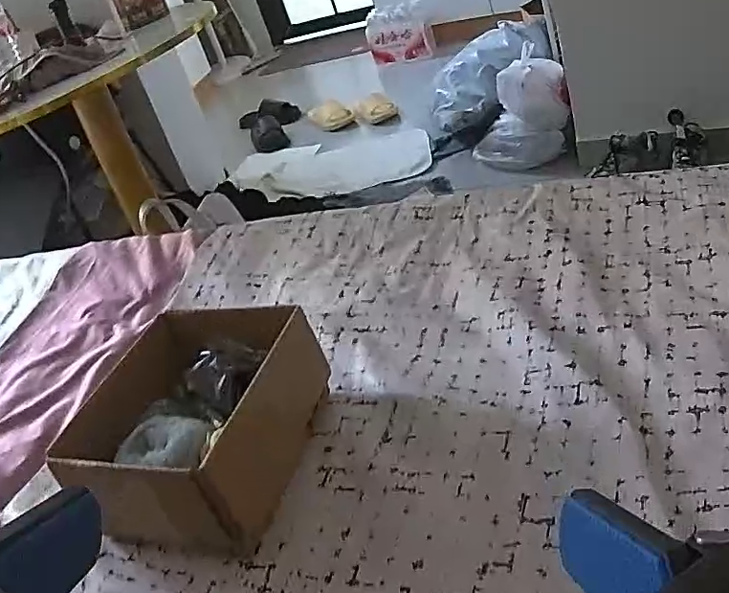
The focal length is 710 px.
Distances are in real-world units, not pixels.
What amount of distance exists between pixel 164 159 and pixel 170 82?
0.239m

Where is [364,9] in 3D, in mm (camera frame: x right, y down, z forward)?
(13, -1393, 3275)

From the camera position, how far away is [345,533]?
49.0 cm

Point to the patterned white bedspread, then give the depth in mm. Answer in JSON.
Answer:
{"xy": [643, 341], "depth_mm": 564}

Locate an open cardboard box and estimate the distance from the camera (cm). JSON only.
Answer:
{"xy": [165, 490], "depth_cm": 45.4}

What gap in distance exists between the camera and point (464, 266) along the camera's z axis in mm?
725

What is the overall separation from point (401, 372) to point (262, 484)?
0.566ft

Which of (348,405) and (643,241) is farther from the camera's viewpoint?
(643,241)

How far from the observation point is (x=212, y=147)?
2.208 metres

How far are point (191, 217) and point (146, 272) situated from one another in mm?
480

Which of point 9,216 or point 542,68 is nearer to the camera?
point 9,216

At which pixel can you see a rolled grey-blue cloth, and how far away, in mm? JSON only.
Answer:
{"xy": [158, 443], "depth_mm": 526}

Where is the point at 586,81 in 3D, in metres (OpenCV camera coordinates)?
(0.534, -0.512, 1.597)

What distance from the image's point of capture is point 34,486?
614 millimetres

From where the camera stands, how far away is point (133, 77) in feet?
5.998

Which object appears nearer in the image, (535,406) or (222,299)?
(535,406)

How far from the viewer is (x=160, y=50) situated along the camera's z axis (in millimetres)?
1011

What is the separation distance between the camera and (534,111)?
1.694 metres

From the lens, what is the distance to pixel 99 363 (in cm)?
78.2

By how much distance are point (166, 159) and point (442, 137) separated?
79.3cm
